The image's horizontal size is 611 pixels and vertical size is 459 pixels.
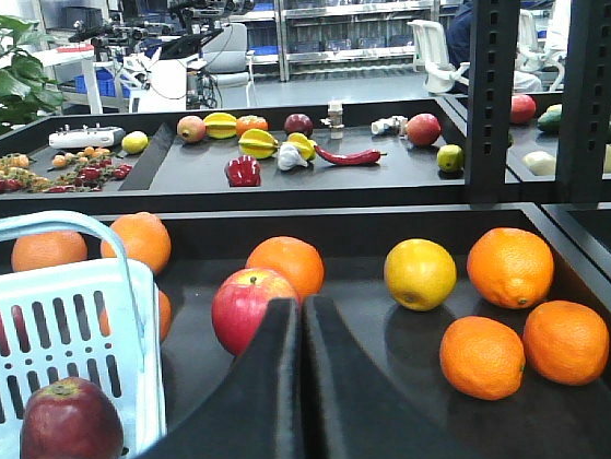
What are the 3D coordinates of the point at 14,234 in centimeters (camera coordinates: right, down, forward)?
(-16.5, 0.3, 30.8)

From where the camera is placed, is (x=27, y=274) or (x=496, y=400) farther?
(x=496, y=400)

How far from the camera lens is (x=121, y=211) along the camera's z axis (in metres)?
0.924

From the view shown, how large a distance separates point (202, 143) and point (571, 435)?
121.5 cm

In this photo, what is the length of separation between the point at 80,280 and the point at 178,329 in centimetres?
20.8

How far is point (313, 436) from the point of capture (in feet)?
0.302

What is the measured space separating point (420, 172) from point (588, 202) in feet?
1.372

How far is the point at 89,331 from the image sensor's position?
500 mm

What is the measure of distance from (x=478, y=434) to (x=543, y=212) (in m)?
0.392

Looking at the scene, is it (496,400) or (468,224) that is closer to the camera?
(496,400)

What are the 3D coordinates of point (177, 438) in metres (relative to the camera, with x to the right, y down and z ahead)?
(-0.016, 0.026, 0.068)

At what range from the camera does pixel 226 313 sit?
562 millimetres

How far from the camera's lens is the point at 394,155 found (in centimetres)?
127.6

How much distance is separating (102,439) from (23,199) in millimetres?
639

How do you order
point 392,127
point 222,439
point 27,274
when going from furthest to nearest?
point 392,127
point 27,274
point 222,439

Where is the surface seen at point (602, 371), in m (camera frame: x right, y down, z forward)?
(0.282, 0.134, 0.531)

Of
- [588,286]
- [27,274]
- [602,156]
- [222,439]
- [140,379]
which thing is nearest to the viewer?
[222,439]

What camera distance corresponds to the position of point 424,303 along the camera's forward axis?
63.8 centimetres

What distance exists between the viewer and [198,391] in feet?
1.815

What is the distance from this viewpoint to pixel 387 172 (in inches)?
46.01

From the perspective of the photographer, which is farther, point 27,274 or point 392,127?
point 392,127

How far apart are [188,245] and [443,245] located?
1.245 ft

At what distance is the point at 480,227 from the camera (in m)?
0.781
